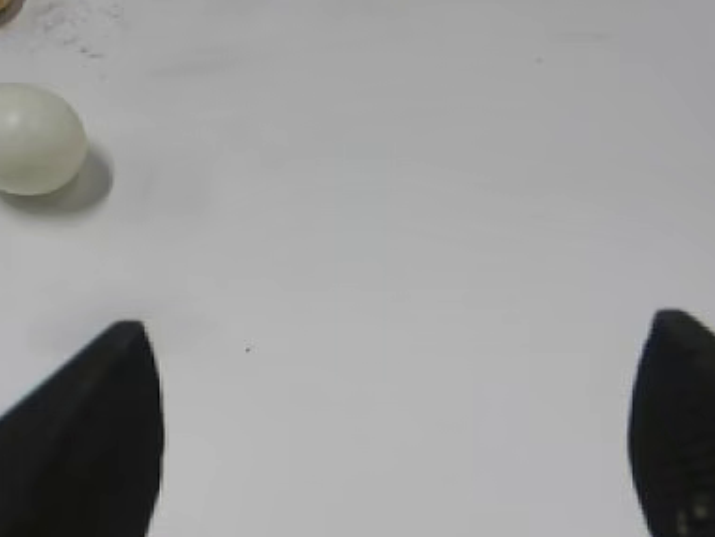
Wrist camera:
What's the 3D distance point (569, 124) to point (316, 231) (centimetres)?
12.3 cm
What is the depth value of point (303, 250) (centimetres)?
37.6 cm
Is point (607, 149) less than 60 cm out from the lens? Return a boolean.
True
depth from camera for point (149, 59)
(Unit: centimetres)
44.0 cm
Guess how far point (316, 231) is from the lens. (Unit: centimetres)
38.1 cm
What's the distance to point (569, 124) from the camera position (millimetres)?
402 mm
